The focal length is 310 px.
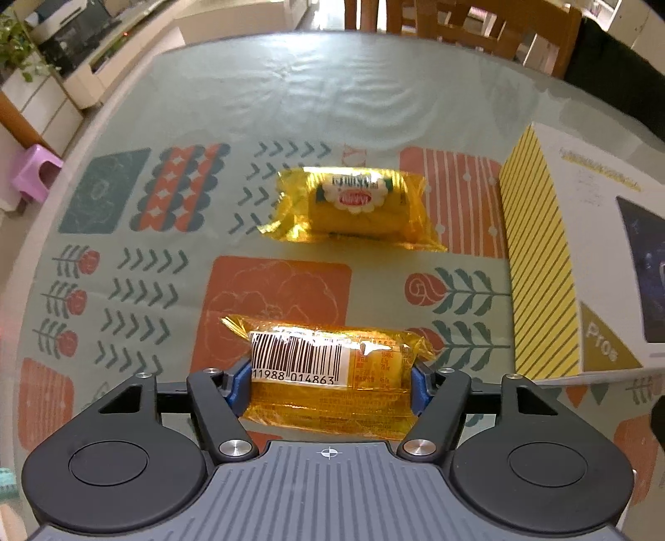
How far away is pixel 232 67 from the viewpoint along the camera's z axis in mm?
302

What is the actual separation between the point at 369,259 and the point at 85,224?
279 millimetres

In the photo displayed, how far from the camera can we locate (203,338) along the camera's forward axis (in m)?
0.202

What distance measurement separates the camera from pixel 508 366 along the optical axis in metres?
0.188

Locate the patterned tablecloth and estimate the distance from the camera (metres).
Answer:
[125,200], 0.243 metres

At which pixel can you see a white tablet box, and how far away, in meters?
(582, 233), 0.141 meters

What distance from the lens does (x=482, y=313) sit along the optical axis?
0.201m

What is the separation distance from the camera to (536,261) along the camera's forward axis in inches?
6.78

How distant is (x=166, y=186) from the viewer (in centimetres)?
24.5

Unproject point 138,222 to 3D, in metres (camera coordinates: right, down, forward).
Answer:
(-0.169, -0.055, 0.234)

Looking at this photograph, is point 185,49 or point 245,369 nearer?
point 245,369

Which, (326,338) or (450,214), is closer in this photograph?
(326,338)

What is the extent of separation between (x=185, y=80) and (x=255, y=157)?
19.8 cm

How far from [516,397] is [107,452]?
0.110 metres

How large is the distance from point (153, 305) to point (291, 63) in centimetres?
30.4

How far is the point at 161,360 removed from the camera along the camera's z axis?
0.197 meters

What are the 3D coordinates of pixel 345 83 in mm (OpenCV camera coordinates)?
(17, -213, 280)

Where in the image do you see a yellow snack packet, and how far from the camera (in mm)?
(328, 385), 118 mm

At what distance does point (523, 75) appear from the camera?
0.976 ft

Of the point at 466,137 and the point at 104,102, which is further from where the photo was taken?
the point at 104,102
